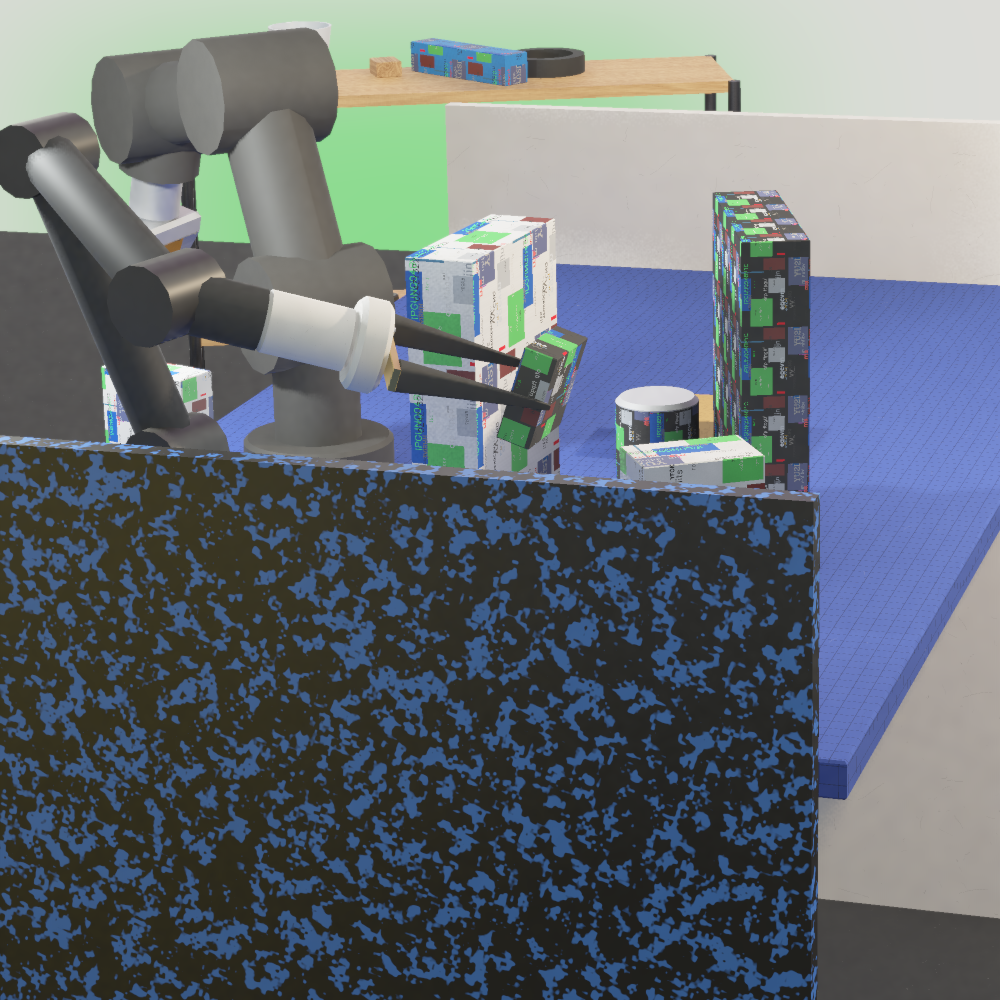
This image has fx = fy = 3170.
Work out how far the spot at pixel (219, 434) is from the camera's viewpoint.

258 centimetres

Distance of the spot at pixel (817, 434) from the lens?

307 centimetres

Work out how far the box near (543, 384) is from the camera's viewpoint.

232 centimetres

I want the one farther from the camera, the spot at pixel (678, 248) or the spot at pixel (353, 345).

the spot at pixel (678, 248)

Estimate the camera's range to the spot at pixel (177, 721).

224 centimetres

From this vantage point, how far off is the spot at pixel (720, 398)?

277 centimetres

quick q: the spot at pixel (45, 915) under 100 centimetres from the cam? Reply YES or NO.

NO

